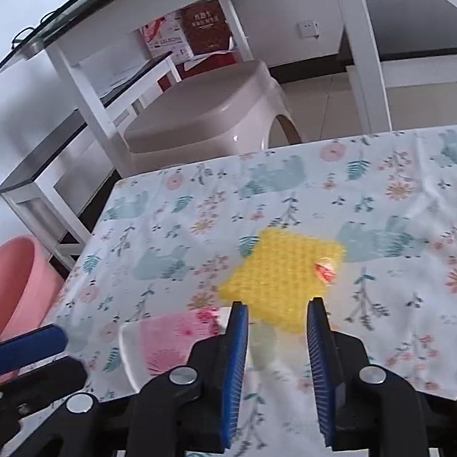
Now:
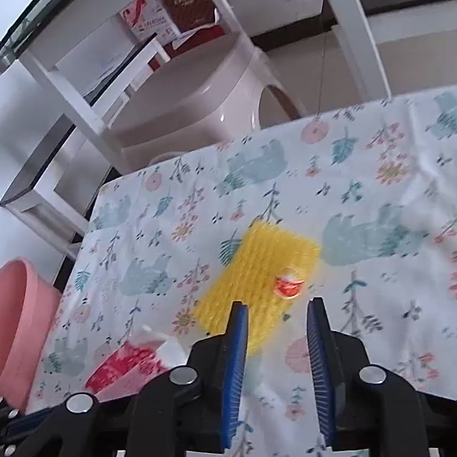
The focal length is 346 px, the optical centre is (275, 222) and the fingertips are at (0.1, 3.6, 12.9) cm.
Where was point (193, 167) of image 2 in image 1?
[215, 172]
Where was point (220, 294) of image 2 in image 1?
[237, 282]
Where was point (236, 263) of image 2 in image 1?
[254, 256]
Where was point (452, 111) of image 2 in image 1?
[454, 146]
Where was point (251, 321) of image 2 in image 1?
[268, 307]
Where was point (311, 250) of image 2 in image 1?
[326, 248]
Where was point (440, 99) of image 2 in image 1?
[444, 135]
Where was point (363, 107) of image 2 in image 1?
[377, 136]
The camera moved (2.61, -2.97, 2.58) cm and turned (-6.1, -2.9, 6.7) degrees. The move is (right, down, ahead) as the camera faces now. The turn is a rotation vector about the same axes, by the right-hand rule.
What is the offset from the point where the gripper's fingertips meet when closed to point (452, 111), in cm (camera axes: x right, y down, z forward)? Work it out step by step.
In image 1: (454, 146)
Lens distortion: noticeable, but triangulation still works here
Without the rotation = (454, 146) rotated by (6.1, 2.9, -6.7) degrees = (470, 81)
Shift in y = 81 - 111 = -30 px
Pixels from centre = 81 - 222 = -141 px
Depth = (focal length · move down - pixels from centre · move ahead) / shift = (346 · (-2.97) - (-141) · 2.58) / (-30) = (-1027.62 - (-363.78)) / (-30) = -663.84 / (-30) = 22.1 cm
Right of the camera ≈ 13.0 cm
Down from the camera ≈ -8.2 cm
Offset = (right, down, depth) - fingertips = (13.0, -8.2, 22.1) - (0.1, 3.6, 12.9) = (12.9, -11.8, 9.2) cm
Would the fingertips close on that exact spot? no
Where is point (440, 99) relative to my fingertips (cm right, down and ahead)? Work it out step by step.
In image 1: (444, 135)
Lens distortion: noticeable, but triangulation still works here
Without the rotation = (444, 135) rotated by (6.1, 2.9, -6.7) degrees = (459, 70)
Shift in y = 70 - 99 = -29 px
Pixels from centre = 70 - 222 = -152 px
Depth = (focal length · move down - pixels from centre · move ahead) / shift = (346 · (-2.97) - (-152) · 2.58) / (-29) = (-1027.62 - (-392.16)) / (-29) = -635.46 / (-29) = 21.9 cm
Right of the camera ≈ 11.9 cm
Down from the camera ≈ -9.0 cm
Offset = (right, down, depth) - fingertips = (11.9, -9.0, 21.9) - (0.1, 3.6, 12.9) = (11.8, -12.6, 9.0) cm
Would the fingertips close on that exact spot? no
